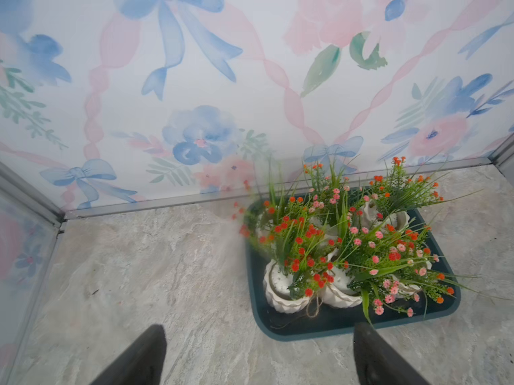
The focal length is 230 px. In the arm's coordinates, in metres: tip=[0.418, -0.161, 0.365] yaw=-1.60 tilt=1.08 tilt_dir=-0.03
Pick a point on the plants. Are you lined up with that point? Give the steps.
Plants: at (343, 244)
Where the gripper would land if it went straight down: (259, 364)
Offset right in the image ≈ 0.128 m
Offset up in the image ≈ 0.138 m
Image right, in the arm's axes = (cos(yaw), sin(yaw)) = (cos(-1.60), sin(-1.60)) = (-0.029, -1.000)
Image up, in the arm's axes = (-sin(yaw), cos(yaw)) = (1.000, -0.029)
Move = offset right × image right + offset up × image up = 0.128 × (-0.029, -1.000) + 0.138 × (1.000, -0.029) = (0.134, -0.132) m
New position = tip + move = (0.418, -0.161) + (0.134, -0.132) = (0.552, -0.293) m
Length of the move = √(0.134² + (-0.132)²) = 0.188 m
Lined up (within 0.02 m)? 0.188 ≥ 0.02, so no
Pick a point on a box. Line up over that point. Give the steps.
Box: at (325, 333)
Where the gripper would land if it went straight down: (259, 364)
Offset right in the image ≈ 0.100 m
Offset up in the image ≈ 0.034 m
Image right, in the arm's axes = (cos(yaw), sin(yaw)) = (cos(-1.60), sin(-1.60)) = (-0.029, -1.000)
Image up, in the arm's axes = (-sin(yaw), cos(yaw)) = (1.000, -0.029)
Move = offset right × image right + offset up × image up = 0.100 × (-0.029, -1.000) + 0.034 × (1.000, -0.029) = (0.031, -0.101) m
New position = tip + move = (0.418, -0.161) + (0.031, -0.101) = (0.449, -0.262) m
Length of the move = √(0.031² + (-0.101)²) = 0.106 m
Lined up already (within 0.02 m)? 0.106 ≥ 0.02, so no
